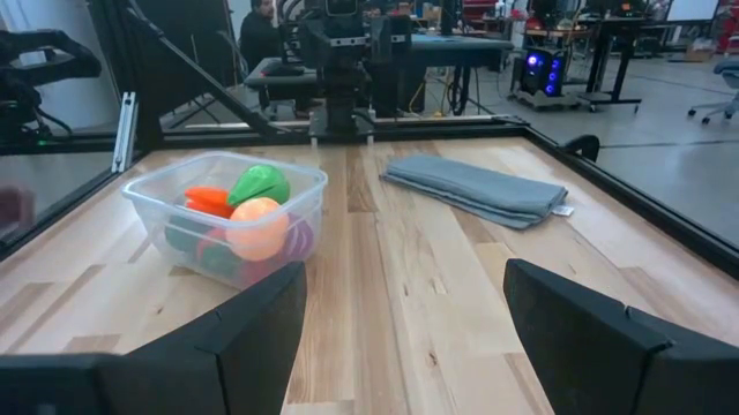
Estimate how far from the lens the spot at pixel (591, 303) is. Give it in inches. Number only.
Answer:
2.9
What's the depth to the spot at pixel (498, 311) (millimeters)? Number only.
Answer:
315
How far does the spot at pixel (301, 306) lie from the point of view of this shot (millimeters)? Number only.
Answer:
100
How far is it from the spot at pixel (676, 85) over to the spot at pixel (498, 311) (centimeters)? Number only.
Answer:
666.7
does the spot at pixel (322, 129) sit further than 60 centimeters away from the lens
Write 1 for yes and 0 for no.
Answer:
1
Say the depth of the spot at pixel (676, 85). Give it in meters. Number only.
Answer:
5.186
